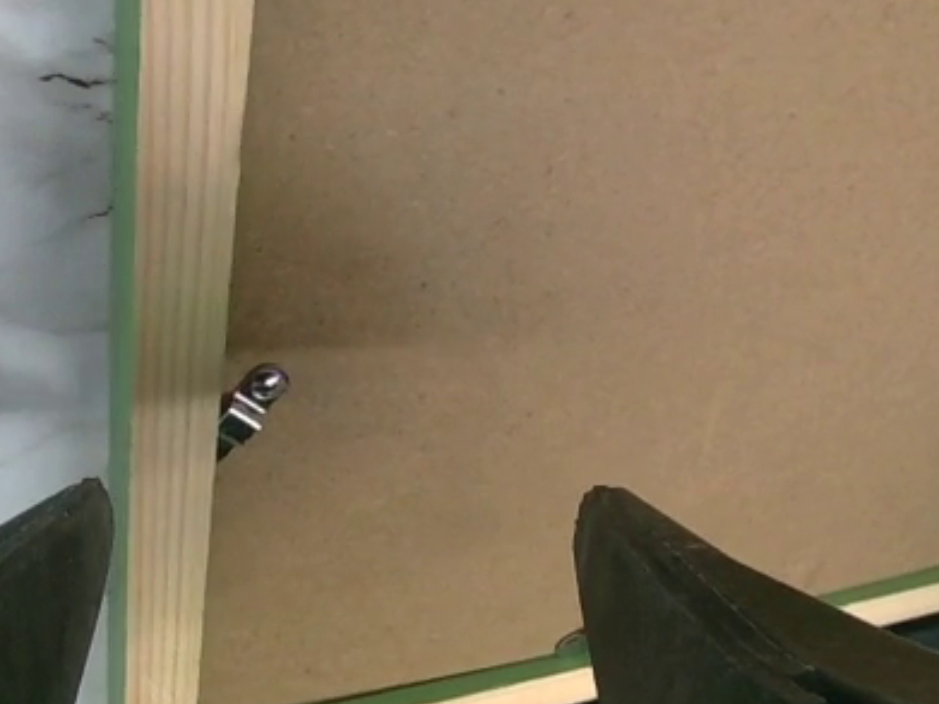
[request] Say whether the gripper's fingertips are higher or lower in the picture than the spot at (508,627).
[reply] higher
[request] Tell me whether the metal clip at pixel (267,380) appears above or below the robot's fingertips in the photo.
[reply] above
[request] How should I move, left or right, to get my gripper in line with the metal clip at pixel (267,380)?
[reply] left
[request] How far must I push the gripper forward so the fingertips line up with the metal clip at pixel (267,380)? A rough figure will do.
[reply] approx. 0.03 m
